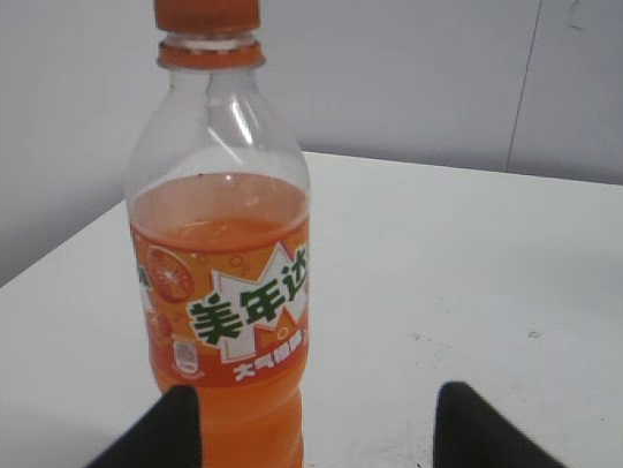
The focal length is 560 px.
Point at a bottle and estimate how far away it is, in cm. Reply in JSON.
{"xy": [219, 185], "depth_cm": 17.2}
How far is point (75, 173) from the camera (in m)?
0.525
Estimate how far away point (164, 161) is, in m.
0.173
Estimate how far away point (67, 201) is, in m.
0.521
